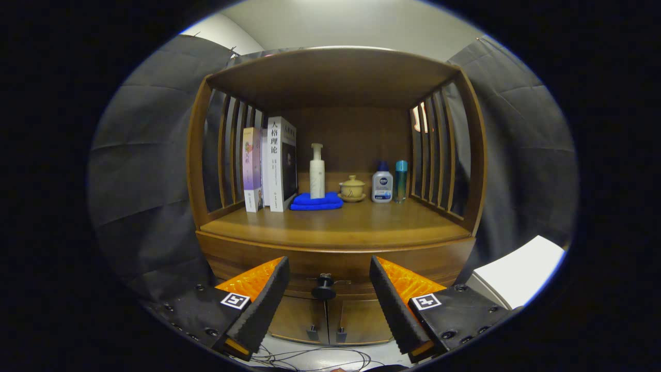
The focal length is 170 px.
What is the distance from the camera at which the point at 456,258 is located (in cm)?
22.0

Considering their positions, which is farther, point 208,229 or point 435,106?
point 435,106

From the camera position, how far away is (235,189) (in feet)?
1.289

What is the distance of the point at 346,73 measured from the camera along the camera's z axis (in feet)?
0.920

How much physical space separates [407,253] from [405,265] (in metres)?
0.027

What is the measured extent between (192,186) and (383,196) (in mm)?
481

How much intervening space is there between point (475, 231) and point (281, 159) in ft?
1.482

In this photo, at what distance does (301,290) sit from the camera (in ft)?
0.815

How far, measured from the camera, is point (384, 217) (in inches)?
14.04

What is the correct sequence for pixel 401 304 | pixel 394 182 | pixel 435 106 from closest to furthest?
pixel 401 304
pixel 435 106
pixel 394 182

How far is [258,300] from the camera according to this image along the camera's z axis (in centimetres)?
7.0

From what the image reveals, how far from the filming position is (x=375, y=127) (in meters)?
0.528

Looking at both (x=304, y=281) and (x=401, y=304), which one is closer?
(x=401, y=304)

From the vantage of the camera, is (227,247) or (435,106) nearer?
(227,247)

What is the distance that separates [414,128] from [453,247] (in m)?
0.446

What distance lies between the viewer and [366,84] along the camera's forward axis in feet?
1.107

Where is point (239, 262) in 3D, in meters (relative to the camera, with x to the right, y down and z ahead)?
(-0.171, 0.143, 0.248)

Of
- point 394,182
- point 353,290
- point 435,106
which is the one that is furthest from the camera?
point 394,182

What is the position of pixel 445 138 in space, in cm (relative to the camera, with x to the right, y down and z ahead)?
(26.0, -14.6, 31.4)

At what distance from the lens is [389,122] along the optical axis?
52.0cm

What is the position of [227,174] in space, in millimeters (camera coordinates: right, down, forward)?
(-271, -54, 367)

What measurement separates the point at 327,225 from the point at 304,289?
5.75 inches

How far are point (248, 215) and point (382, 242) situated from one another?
0.987ft
